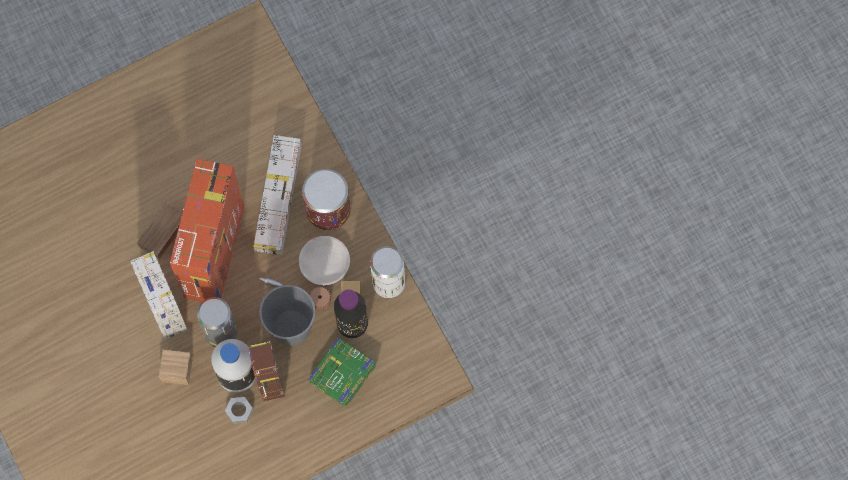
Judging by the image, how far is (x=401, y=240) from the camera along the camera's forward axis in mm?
5042

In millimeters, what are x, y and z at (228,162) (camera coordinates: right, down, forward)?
(-323, -128, 4449)

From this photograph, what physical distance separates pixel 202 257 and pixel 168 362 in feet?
0.75

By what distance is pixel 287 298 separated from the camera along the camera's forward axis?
432.7cm

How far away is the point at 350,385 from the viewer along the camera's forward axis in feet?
14.16

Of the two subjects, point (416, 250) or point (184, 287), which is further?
point (416, 250)

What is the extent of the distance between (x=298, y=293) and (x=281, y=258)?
122 millimetres

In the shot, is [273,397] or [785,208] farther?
[785,208]

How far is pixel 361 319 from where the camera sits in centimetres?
427.5

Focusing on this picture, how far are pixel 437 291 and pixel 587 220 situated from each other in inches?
12.33

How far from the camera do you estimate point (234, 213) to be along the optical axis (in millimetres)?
4331

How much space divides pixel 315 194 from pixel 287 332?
0.23 m

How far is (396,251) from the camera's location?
167.89 inches

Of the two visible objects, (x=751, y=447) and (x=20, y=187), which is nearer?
(x=20, y=187)

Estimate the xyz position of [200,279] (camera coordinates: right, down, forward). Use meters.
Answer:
(-0.352, 0.062, 4.236)

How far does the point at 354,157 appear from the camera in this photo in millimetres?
5088

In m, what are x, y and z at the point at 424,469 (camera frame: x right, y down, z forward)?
(0.001, 0.420, 4.924)

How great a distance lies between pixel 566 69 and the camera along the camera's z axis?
16.831 feet

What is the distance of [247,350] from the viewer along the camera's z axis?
425.1 cm

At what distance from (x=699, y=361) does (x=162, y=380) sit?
3.701ft

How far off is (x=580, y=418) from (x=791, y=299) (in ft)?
1.49
